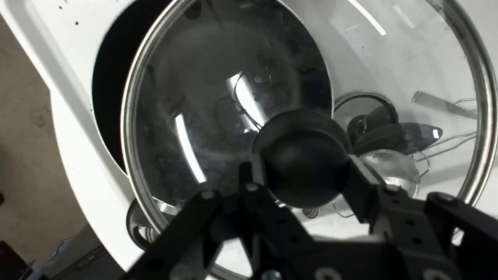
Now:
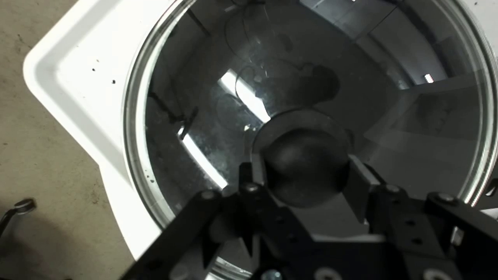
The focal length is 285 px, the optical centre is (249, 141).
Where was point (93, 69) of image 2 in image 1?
[60, 7]
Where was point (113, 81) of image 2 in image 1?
[76, 23]
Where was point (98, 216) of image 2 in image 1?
[41, 140]
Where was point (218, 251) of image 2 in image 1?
on the gripper
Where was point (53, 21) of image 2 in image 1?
out of view
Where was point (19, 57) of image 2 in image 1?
out of view
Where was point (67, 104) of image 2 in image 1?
[30, 30]
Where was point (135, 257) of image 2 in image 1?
[68, 176]
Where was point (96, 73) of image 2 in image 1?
[63, 11]
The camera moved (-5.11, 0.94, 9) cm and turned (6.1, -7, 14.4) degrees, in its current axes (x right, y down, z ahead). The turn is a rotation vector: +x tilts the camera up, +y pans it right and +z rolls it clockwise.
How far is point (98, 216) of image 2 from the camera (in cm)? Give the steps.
Match in image 1: (41, 140)
Lens distortion: small
Without the rotation = (41, 140) rotated by (-6.1, 7, -14.4) degrees = (97, 214)
Disparity in y = 214 - 216 = -2 px, too small to triangulate
Depth by eye ≈ 128.4 cm
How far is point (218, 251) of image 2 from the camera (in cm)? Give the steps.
Match in image 1: it moves with the camera, so can't triangulate
Depth by eye ≈ 12.0 cm
